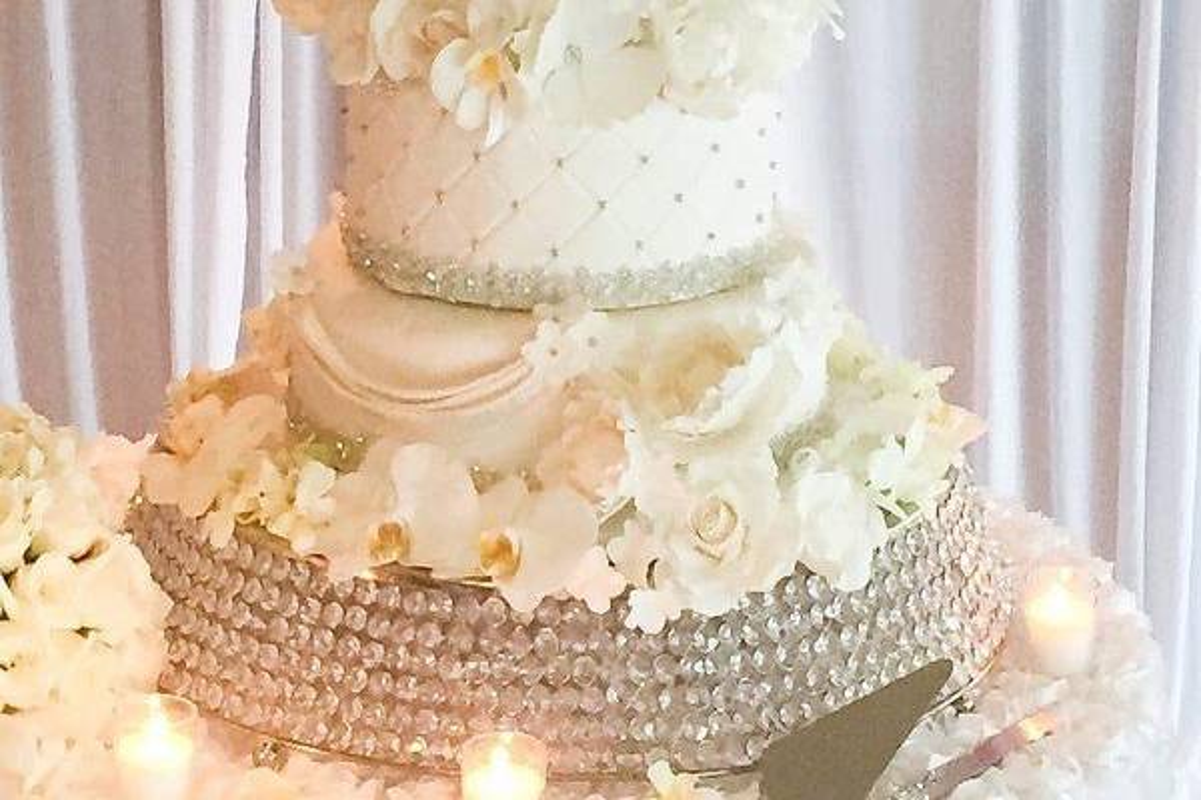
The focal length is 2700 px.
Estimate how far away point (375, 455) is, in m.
1.52
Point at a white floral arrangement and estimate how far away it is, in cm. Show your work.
Pixel: (619, 471)
Edge pixels: (145, 489), (979, 429)
Size in pixels = √((979 − 145)² + (489 − 429)²) = 836 px
Physical size ≈ 46.9 cm
Depth = focal length × physical size / size in pixels = 2700 × 46.9 / 836 = 151.5 cm
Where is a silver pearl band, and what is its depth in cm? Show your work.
Pixel: (575, 281)
Edge pixels: (355, 265), (807, 249)
Size in pixels = √((807 − 355)² + (265 − 249)²) = 452 px
Physical size ≈ 26.1 cm
Depth = focal length × physical size / size in pixels = 2700 × 26.1 / 452 = 155.9 cm
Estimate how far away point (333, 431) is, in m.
1.59
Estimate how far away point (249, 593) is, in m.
1.55
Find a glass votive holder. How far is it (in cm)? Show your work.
Pixel: (1059, 621)
Edge pixels: (1057, 567), (1063, 677)
Size in pixels = √((1063 − 1057)² + (677 − 567)²) = 110 px
Physical size ≈ 6.7 cm
Depth = focal length × physical size / size in pixels = 2700 × 6.7 / 110 = 164.5 cm
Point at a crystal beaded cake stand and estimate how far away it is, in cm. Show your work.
Pixel: (563, 649)
Edge pixels: (173, 661), (1001, 637)
Size in pixels = √((1001 − 173)² + (661 − 637)²) = 828 px
Physical size ≈ 46.6 cm
Depth = focal length × physical size / size in pixels = 2700 × 46.6 / 828 = 152.0 cm
